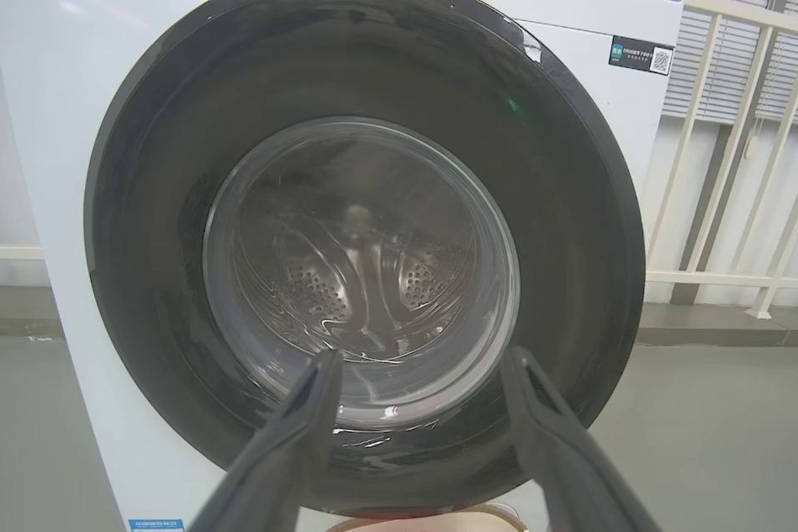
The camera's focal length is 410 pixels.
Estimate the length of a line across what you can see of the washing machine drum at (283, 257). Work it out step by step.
Real size: about 46.0 cm
Edges: (87, 257), (642, 257)
Apparent size = 642 - 87 = 555 px
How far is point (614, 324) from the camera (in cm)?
33.8
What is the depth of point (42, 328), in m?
1.042
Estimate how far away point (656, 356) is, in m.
1.326
